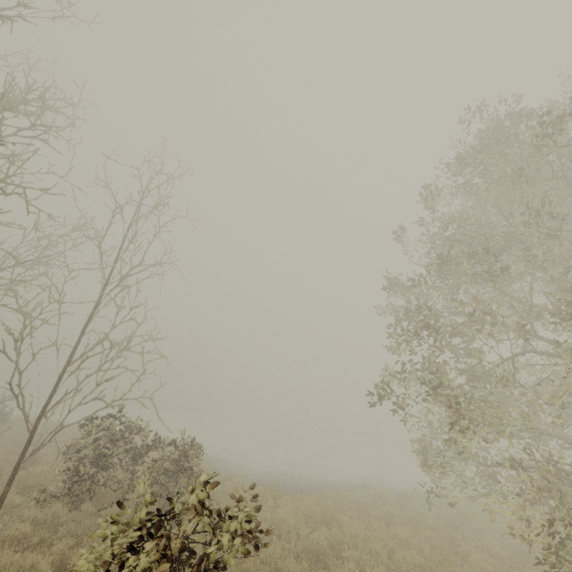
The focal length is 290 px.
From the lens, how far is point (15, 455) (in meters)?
11.9

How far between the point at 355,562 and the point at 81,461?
8068 millimetres

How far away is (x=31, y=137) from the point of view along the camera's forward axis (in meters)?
6.83

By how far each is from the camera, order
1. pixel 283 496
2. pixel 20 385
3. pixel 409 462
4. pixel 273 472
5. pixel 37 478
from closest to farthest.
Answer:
pixel 20 385
pixel 37 478
pixel 283 496
pixel 273 472
pixel 409 462

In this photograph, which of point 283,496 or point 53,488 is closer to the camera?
point 53,488

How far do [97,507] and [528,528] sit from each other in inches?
438

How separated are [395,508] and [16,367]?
1386 cm

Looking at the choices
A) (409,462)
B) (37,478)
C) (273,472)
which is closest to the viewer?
(37,478)

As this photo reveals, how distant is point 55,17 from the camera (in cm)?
583

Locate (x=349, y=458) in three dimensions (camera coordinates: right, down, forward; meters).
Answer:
(6.28, 17.23, 28.50)

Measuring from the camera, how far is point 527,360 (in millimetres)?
11891

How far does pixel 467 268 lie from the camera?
28.1 feet

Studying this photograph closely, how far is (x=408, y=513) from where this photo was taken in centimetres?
1104

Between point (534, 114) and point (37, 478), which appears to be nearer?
point (534, 114)

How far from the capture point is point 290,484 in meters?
15.1

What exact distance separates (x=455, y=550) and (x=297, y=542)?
5415 mm

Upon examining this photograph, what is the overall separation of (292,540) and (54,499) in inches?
278

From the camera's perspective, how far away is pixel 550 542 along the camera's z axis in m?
5.21

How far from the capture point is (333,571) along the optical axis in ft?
23.3

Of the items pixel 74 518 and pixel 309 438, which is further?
pixel 309 438

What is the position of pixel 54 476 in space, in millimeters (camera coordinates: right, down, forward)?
(-8071, 6641, 9953)
